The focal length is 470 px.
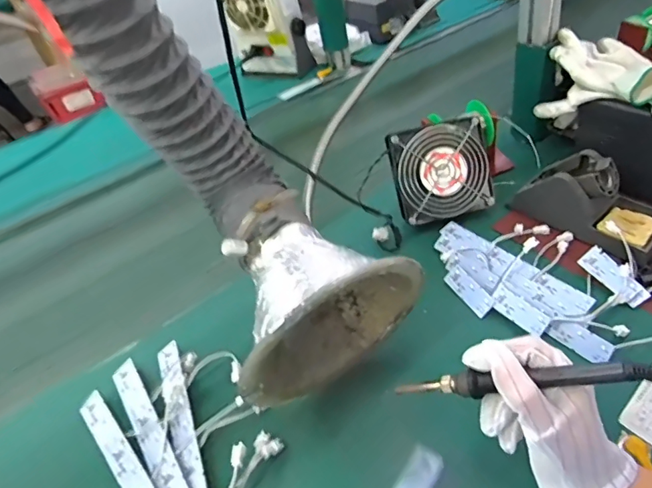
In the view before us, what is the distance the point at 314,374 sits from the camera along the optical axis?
1.517 feet

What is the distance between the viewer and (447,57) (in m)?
1.113

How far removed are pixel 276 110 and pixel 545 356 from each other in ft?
2.621

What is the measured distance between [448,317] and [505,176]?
27.6 cm

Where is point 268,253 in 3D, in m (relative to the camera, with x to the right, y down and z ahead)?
(-0.048, 0.007, 0.424)

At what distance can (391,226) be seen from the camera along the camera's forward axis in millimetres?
584

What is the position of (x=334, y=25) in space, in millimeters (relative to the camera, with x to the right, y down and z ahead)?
(20, -475, 992)

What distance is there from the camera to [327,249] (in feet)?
1.361

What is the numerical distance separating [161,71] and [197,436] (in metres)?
0.315

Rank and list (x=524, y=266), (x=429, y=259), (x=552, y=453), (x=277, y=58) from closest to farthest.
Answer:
(x=552, y=453), (x=524, y=266), (x=429, y=259), (x=277, y=58)

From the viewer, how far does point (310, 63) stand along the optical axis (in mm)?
1051

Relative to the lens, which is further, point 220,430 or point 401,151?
point 401,151

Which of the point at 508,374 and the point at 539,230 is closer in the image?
the point at 508,374

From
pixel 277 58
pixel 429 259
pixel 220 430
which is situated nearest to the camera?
pixel 220 430

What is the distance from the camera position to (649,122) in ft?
1.632

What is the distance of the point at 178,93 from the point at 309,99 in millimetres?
661

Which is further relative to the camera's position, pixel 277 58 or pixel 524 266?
pixel 277 58

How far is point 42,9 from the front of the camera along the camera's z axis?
304 millimetres

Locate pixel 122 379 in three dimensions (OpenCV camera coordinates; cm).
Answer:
(-20.0, 13.4, 52.4)

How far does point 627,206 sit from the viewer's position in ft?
1.730

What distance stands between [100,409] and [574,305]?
1.555 feet

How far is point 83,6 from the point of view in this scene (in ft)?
1.063

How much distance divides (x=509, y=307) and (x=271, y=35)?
0.780 metres
